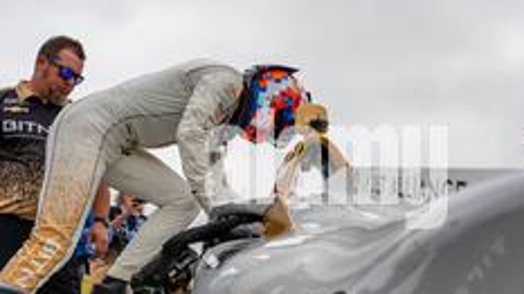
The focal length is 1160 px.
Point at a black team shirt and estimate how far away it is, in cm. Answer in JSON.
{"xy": [5, 149], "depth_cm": 497.0}
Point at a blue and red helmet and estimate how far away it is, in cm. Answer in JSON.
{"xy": [268, 102], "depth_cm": 454.6}
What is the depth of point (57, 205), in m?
4.552
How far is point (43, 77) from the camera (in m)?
5.028
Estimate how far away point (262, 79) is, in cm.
454.0
